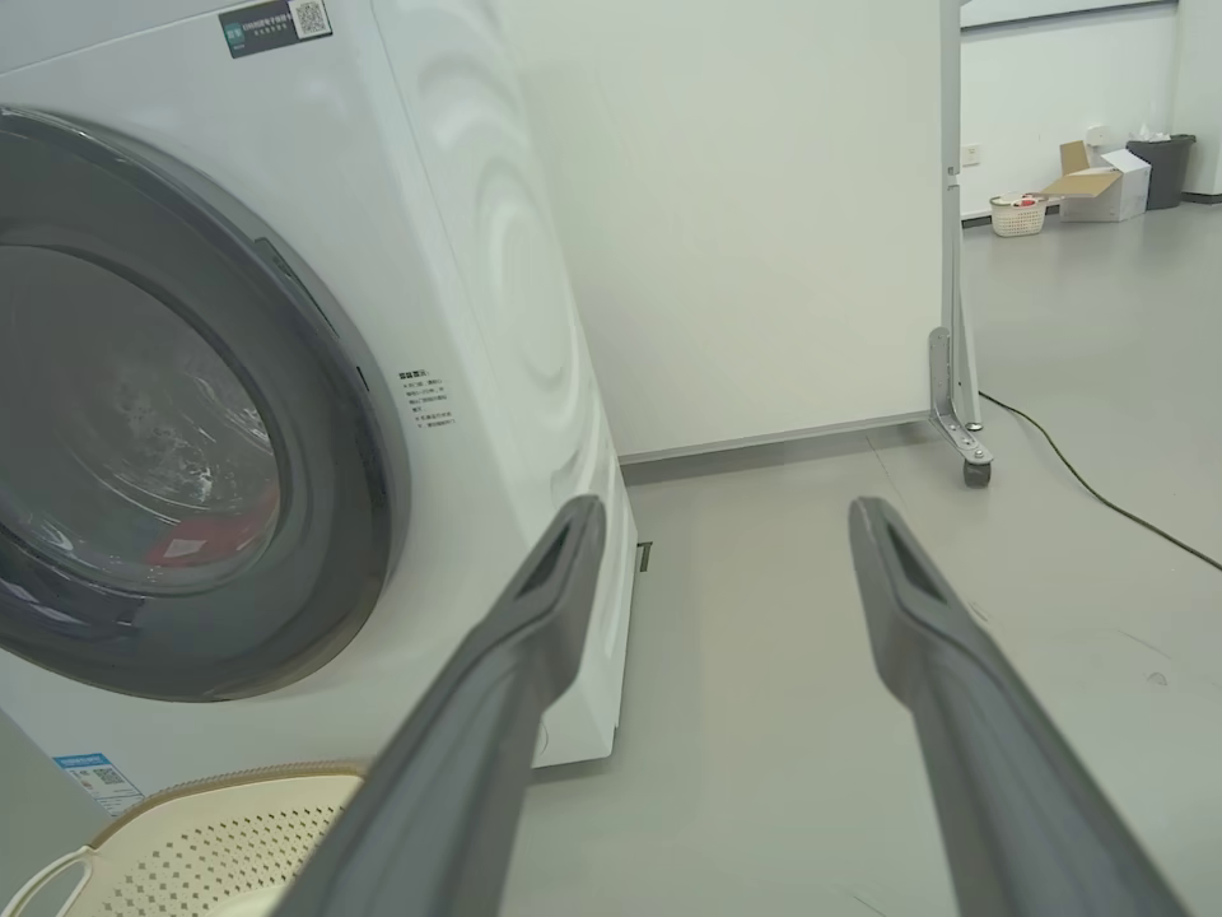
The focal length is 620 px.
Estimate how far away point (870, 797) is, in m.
0.560
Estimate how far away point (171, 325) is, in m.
0.427
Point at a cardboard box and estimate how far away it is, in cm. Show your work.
Location: (1106, 192)
Edge pixels: (1059, 179), (1147, 192)
Size in pixels = √((1147 - 1059)² + (192 - 179)²) = 89 px
Physical size ≈ 35.3 cm
Distance = focal length · physical size / size in pixels = 620 · 35.3 / 89 = 245.9 cm
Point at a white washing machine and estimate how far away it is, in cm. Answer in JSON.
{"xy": [224, 447], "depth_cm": 48.7}
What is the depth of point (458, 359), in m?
0.435
